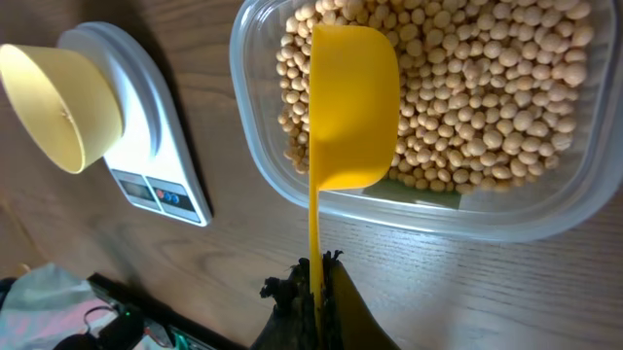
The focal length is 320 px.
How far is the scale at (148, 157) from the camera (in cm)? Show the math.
Actual span: about 21.8 cm
Edges: (94, 23), (175, 218)
Apparent span = sqrt((175 - 94)^2 + (218 - 23)^2) = 211 px
Distance from the camera = focal length * actual span / apparent span = 320 * 21.8 / 211 = 33.1 cm
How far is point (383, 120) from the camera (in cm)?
10.7
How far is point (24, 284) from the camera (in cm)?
94.2
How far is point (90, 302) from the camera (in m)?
1.074
